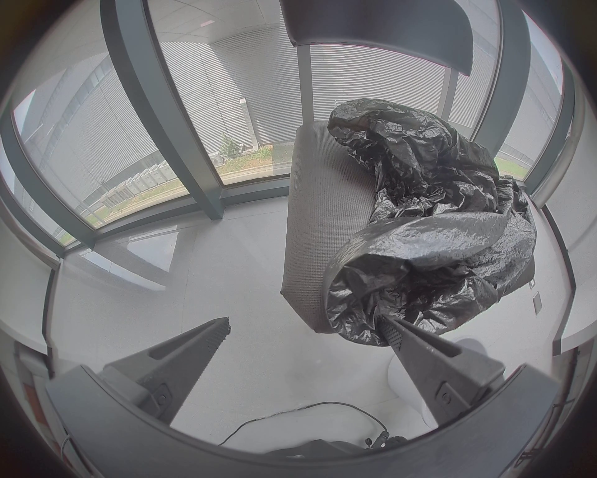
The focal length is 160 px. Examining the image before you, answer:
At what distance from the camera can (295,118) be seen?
546 millimetres

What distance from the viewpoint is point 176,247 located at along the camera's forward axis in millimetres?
702

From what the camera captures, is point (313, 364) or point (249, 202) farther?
point (249, 202)

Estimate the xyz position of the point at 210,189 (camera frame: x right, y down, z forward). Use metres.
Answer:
(-0.394, -0.225, 0.645)

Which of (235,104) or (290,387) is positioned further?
(235,104)

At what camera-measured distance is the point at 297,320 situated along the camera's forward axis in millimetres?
510

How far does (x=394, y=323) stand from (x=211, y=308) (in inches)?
25.41

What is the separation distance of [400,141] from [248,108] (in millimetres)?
613

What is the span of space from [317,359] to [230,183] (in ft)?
2.790

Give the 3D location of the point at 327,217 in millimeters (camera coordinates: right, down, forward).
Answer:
(29, -23, 159)

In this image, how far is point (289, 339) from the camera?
0.477 metres

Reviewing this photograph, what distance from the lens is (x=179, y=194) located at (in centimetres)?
79.8

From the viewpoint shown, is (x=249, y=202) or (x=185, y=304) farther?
(x=249, y=202)

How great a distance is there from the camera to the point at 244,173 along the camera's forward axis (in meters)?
0.734

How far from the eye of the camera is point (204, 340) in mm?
68

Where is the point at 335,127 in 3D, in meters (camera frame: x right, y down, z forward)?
(0.044, -0.132, 0.163)

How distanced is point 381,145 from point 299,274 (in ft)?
0.478

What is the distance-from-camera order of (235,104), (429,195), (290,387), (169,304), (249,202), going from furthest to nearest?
(249,202) → (169,304) → (235,104) → (290,387) → (429,195)

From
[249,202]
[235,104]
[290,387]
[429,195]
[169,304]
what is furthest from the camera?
[249,202]

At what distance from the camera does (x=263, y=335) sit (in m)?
0.489

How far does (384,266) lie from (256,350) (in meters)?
0.556

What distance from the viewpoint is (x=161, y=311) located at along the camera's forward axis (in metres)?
0.528

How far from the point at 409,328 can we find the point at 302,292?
0.083 meters
